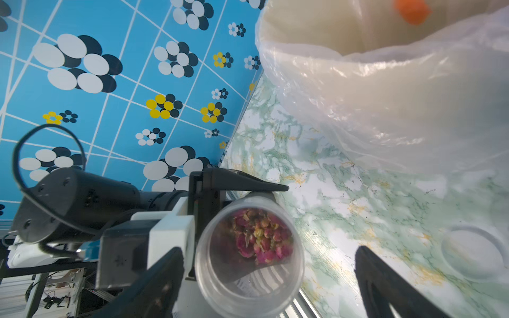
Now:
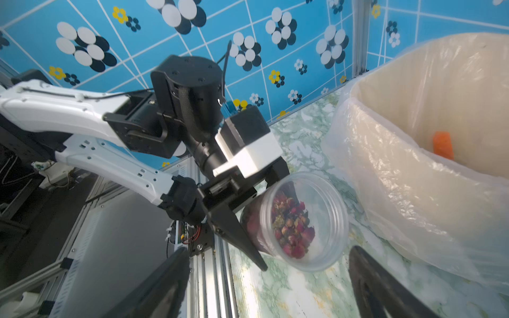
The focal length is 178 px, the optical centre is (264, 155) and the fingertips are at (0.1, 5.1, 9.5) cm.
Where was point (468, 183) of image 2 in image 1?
[413, 66]
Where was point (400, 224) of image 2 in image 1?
[378, 151]
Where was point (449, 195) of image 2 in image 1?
[402, 94]
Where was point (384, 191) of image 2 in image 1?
[342, 128]
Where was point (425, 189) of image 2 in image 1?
[375, 102]
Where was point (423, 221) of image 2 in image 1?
[395, 137]
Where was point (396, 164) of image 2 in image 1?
[332, 92]
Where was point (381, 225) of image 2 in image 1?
[365, 159]
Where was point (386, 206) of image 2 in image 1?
[354, 141]
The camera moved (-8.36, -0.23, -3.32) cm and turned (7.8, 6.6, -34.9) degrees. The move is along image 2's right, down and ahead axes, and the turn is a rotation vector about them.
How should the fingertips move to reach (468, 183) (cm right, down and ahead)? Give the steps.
Match in image 1: (413, 66)
Lens distortion: small
With the camera's turn undone = (413, 66) rotated by (-7.8, -6.6, 34.9) degrees = (393, 182)
Parallax in x = 393 - 468 = -75 px
Pixels from centre = 393 - 264 = 129 px
Depth = (focal length · move right - pixels from centre · move ahead) / parallax = (178 · (-8.36) - 129 · (-3.32)) / (-75) = (-1488.08 - (-428.28)) / (-75) = -1059.8 / (-75) = 14.1 cm
Right of the camera ≈ 16.3 cm
Down from the camera ≈ 2.1 cm
Offset = (right, down, depth) - fingertips = (16.3, 2.1, 14.1) - (0.1, 5.1, 9.5) = (16.2, -3.0, 4.6) cm
Would closing now pinch that exact spot? no
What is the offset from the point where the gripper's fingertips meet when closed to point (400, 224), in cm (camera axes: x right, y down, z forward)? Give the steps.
Match in image 1: (378, 151)
Lens distortion: small
With the camera's turn undone = (378, 151) rotated by (-7.8, -6.6, 34.9) degrees = (331, 232)
Parallax in x = 331 - 400 = -69 px
Pixels from centre = 331 - 264 = 67 px
Depth = (focal length · move right - pixels from centre · move ahead) / parallax = (178 · (-8.36) - 67 · (-3.32)) / (-69) = (-1488.08 - (-222.44)) / (-69) = -1265.64 / (-69) = 18.3 cm
Right of the camera ≈ 14.0 cm
Down from the camera ≈ 6.6 cm
Offset = (right, down, depth) - fingertips = (14.0, 6.6, 18.3) - (0.1, 5.1, 9.5) = (13.9, 1.5, 8.8) cm
Would closing now pinch that exact spot? no
